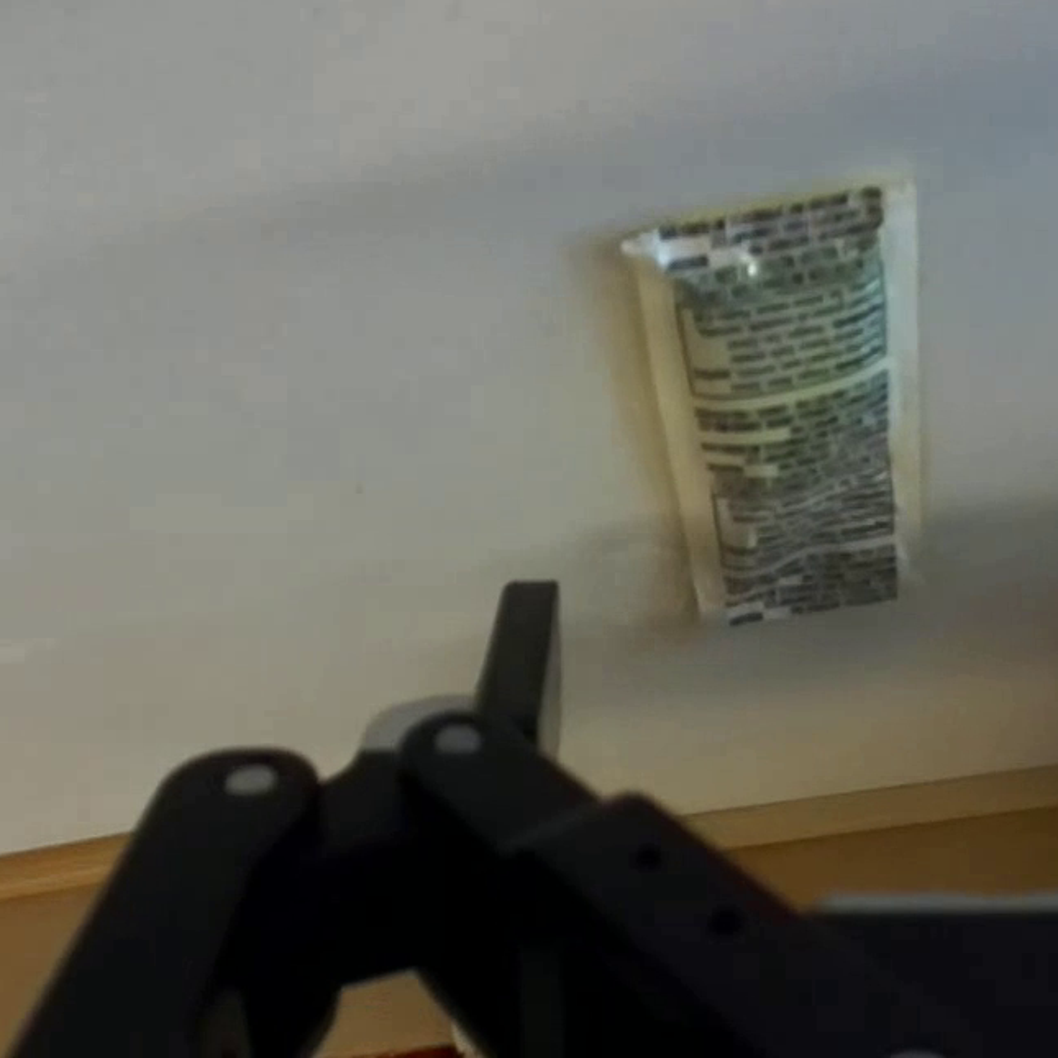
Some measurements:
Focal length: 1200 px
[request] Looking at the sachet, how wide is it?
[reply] Roughly 3.6cm.
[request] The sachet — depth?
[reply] The sachet sits about 16.7cm away.
